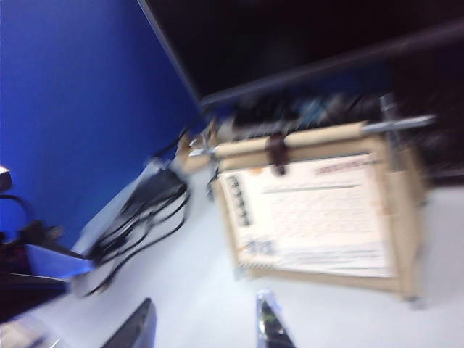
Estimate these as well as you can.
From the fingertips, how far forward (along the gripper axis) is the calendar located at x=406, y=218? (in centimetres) Along the tool axis, the calendar located at x=406, y=218 sits beyond the tool tip by 15.3 centimeters.
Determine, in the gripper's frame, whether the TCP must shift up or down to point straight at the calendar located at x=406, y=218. For pointing at the calendar located at x=406, y=218, the required vertical shift in gripper coordinates is down.
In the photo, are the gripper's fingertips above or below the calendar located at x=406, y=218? The gripper's fingertips appear below the calendar located at x=406, y=218 in the photo.
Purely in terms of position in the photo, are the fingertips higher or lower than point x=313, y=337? The fingertips are higher in the photo.
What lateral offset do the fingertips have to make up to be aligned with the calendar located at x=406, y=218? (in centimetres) The side-to-side move that centers the gripper on the calendar located at x=406, y=218 is 14.5 centimeters to the right.
